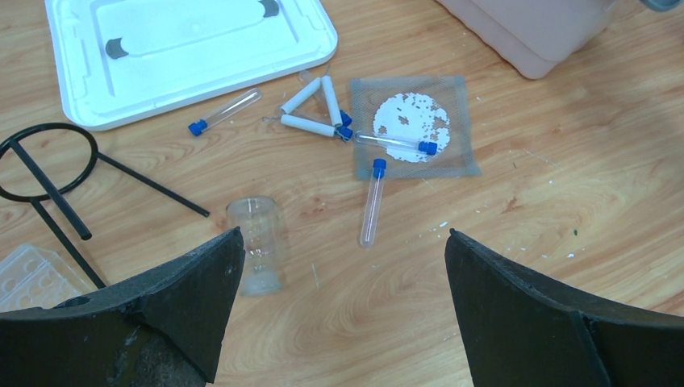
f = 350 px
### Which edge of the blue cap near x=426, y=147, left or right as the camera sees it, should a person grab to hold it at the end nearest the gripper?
left

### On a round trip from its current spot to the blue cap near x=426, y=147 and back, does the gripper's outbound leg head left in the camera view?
no

